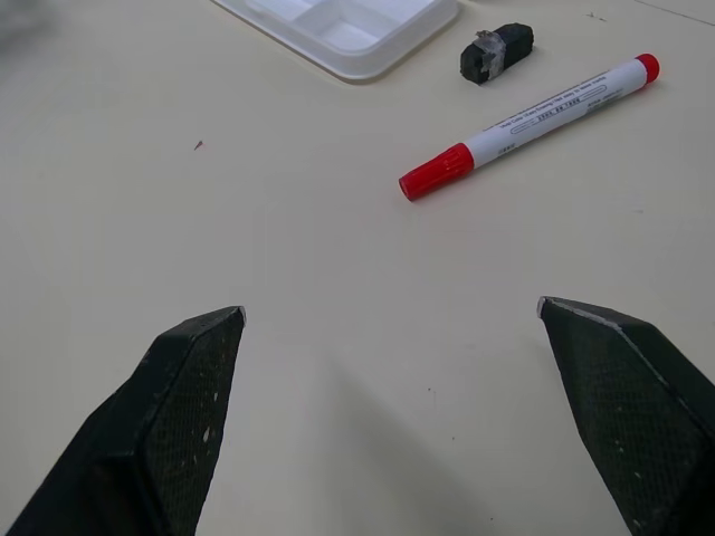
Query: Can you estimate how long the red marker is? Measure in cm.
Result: 13.7 cm.
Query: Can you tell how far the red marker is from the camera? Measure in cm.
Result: 20.1 cm.
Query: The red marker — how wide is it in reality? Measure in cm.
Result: 1.5 cm.
